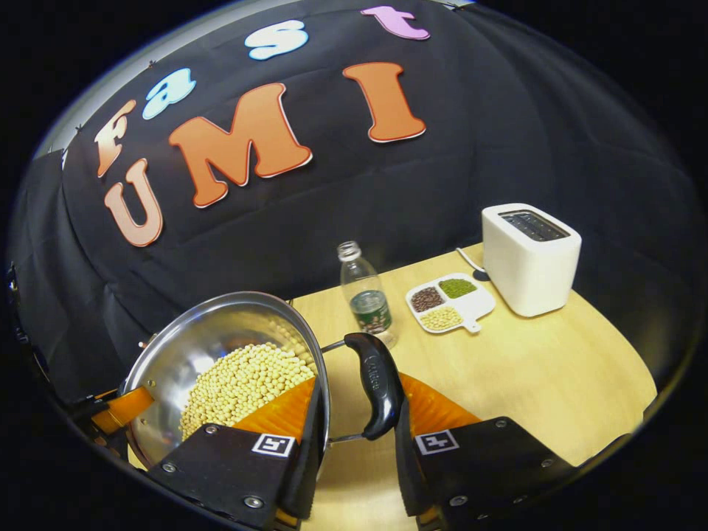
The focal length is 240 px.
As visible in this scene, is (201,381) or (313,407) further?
(201,381)

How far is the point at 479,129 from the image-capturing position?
507 mm

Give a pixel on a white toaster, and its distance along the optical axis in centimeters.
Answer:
(531, 258), 27.0 centimeters

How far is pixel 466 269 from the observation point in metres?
0.51

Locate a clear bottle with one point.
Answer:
[366, 295]

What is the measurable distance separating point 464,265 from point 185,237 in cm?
77.0

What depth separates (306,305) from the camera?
1.894 ft

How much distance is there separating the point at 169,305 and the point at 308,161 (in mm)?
748

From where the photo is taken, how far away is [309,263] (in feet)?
2.14

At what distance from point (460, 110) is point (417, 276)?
22.11 inches

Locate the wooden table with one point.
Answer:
(542,376)

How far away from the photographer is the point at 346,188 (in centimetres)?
56.7

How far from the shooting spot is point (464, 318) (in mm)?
364

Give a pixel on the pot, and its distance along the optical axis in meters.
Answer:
(210, 332), 0.221 meters

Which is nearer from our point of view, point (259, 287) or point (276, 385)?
point (276, 385)

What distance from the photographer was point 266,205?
1.843ft

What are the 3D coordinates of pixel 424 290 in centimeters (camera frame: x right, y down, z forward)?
(14.9, 5.9, 47.9)

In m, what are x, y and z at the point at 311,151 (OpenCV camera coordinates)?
(-0.103, -0.319, 0.512)

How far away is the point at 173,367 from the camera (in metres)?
0.19

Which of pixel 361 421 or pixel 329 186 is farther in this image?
pixel 329 186

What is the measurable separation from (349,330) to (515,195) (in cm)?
68.1
